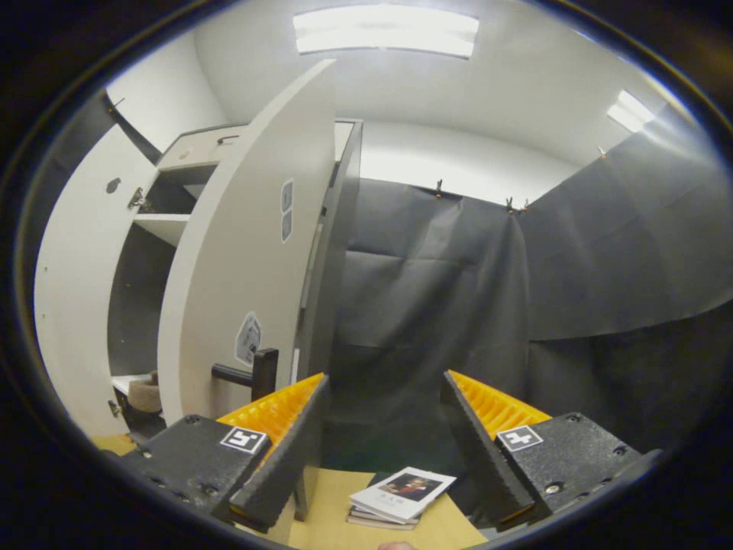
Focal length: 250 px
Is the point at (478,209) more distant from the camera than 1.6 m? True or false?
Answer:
False.
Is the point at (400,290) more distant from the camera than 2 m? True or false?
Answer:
False.
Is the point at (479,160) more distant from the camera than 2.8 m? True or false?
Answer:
False.
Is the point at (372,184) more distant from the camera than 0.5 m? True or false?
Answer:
True.
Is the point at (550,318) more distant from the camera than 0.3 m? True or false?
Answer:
True.
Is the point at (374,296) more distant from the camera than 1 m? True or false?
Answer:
False.
